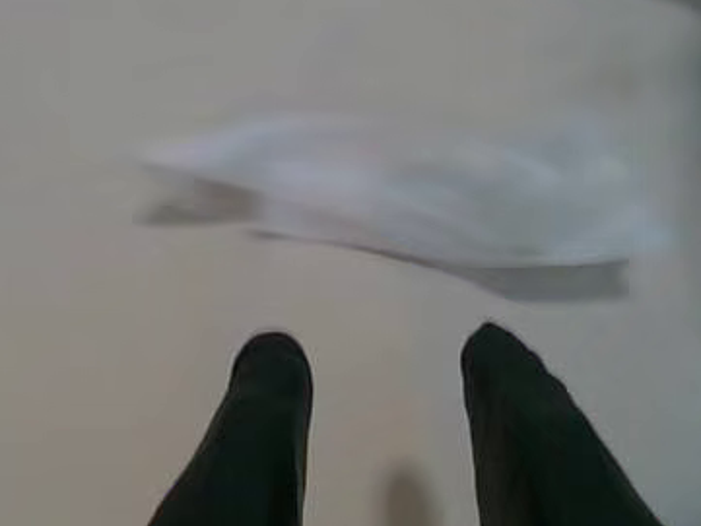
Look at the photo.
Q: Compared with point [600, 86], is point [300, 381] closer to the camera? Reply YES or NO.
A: YES.
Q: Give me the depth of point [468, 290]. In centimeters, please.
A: The depth is 17.1 centimetres.
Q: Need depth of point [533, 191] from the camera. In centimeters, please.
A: Its depth is about 18.5 centimetres.
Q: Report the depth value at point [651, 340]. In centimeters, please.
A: Approximately 16.4 centimetres.
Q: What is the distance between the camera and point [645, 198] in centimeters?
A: 18.4 centimetres from the camera.
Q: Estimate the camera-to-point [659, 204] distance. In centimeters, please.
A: Its depth is about 18.3 centimetres.
